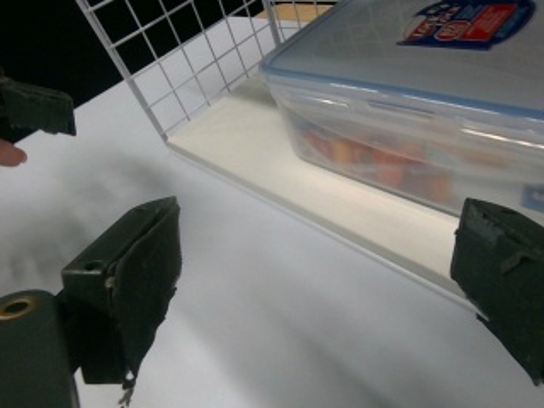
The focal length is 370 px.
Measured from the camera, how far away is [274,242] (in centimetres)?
22.3

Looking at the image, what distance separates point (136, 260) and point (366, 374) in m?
0.123

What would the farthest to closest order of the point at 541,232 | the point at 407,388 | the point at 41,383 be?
the point at 407,388, the point at 541,232, the point at 41,383

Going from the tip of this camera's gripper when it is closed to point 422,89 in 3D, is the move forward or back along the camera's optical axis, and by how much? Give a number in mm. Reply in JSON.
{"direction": "forward", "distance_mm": 34}

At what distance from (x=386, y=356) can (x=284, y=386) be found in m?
0.046

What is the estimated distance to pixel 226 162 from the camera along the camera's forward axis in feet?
0.891

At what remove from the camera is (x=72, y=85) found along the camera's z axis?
0.500 meters

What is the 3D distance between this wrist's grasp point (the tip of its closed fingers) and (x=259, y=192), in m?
0.140

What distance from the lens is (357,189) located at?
0.708 feet

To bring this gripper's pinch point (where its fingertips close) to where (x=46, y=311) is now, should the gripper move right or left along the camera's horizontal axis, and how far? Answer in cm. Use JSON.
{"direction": "left", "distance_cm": 4.7}

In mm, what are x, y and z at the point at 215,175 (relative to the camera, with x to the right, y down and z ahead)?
(-44, -22, 287)

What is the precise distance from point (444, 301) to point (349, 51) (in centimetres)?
13.0

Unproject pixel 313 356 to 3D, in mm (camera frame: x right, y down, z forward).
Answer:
(19, 69, 167)

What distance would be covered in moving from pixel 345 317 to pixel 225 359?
62 millimetres

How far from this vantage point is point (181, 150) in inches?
12.21

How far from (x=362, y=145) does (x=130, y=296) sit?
147 mm

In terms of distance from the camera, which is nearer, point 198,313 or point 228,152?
point 198,313

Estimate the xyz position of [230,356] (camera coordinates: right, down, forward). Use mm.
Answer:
(-20, 74, 179)

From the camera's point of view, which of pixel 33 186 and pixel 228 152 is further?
pixel 33 186

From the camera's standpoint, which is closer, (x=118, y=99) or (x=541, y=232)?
(x=541, y=232)

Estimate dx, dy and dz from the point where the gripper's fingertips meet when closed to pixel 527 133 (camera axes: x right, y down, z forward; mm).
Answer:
(75, -30, 9)

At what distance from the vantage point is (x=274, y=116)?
0.298m

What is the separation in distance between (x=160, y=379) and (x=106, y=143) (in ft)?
0.892

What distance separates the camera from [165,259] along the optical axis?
0.271ft

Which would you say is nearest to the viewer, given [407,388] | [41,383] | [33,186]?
[41,383]

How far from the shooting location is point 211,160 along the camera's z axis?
0.919ft

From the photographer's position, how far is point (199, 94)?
0.399 metres
